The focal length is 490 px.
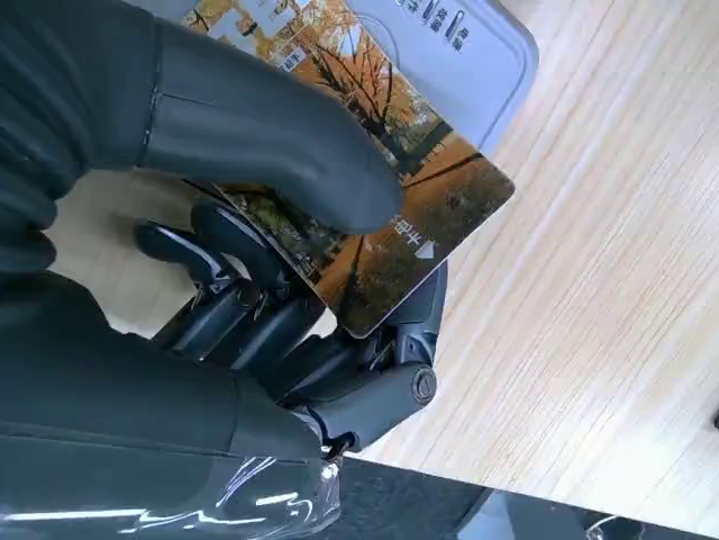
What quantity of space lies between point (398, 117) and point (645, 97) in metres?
0.137

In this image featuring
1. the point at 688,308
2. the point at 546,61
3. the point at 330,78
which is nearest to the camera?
the point at 330,78

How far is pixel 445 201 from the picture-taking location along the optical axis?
0.416 ft

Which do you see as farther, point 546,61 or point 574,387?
point 574,387

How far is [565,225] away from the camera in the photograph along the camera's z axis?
216 millimetres

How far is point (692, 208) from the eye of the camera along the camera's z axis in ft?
0.750

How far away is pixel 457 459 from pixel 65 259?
0.203 meters

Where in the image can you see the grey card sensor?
[478,51]

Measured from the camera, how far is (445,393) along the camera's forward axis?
9.27 inches

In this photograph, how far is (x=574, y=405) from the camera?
25.9cm

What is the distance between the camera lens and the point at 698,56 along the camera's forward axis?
198 mm

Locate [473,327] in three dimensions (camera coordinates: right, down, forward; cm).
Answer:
(5.4, 2.7, 22.5)

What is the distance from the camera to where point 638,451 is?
0.287 meters

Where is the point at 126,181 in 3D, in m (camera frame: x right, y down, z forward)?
(-0.084, -0.032, 0.181)

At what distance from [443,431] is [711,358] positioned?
6.75 inches

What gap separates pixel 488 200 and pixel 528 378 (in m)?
0.150

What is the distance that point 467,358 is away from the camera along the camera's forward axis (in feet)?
0.758

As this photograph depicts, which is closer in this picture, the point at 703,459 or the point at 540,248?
the point at 540,248
